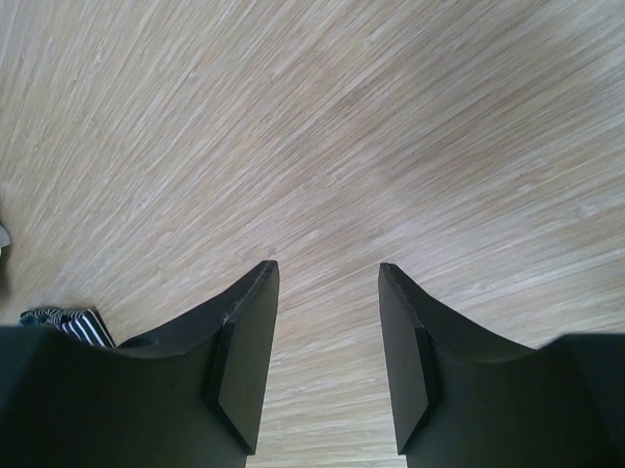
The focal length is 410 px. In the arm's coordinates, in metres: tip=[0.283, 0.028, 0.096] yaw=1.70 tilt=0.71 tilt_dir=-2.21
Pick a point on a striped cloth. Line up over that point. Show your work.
Striped cloth: at (81, 323)
Spot straight below the gripper: (411, 201)
Gap right in the image ~ -0.371 m
Gap up in the image ~ -0.218 m
Image right, in the arm's axes = (cos(yaw), sin(yaw)) = (cos(1.70), sin(1.70)) = (-0.129, 0.992)
Image up, in the arm's axes = (-sin(yaw), cos(yaw)) = (-0.992, -0.129)
Move = gap right * image right + gap up * image up = -0.371 * (-0.129, 0.992) + (-0.218) * (-0.992, -0.129) = (0.264, -0.340) m
Target = tip + move = (0.283, 0.028) + (0.264, -0.340) = (0.547, -0.312) m
Distance to move = sqrt(0.264**2 + (-0.340)**2) = 0.430 m
Lined up before the move (within 0.02 m)? 0.430 >= 0.02, so no
